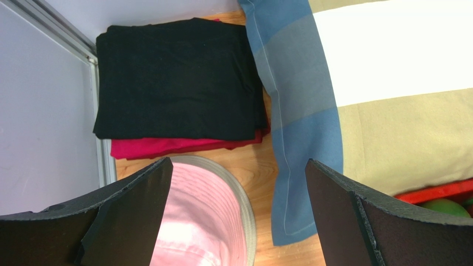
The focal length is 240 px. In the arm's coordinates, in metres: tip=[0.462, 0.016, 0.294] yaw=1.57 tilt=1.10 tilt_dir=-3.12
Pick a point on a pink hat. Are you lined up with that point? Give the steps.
Pink hat: at (200, 216)
Spot straight below the gripper: (247, 181)
Error right in the image ~ -0.056 m
Error up in the image ~ -0.047 m
Image right, in the arm's axes = (cos(yaw), sin(yaw)) = (cos(1.57), sin(1.57)) = (0.001, 1.000)
Image up, in the arm's axes = (-sin(yaw), cos(yaw)) = (-1.000, 0.001)
Move = error right * image right + error up * image up = -0.056 * (0.001, 1.000) + (-0.047) * (-1.000, 0.001) = (0.047, -0.056) m
Target = tip + move = (0.462, 0.016) + (0.047, -0.056) = (0.509, -0.040) m
Distance to move = sqrt(0.047**2 + (-0.056)**2) = 0.073 m
Lined up (within 0.02 m)? 0.073 >= 0.02, so no
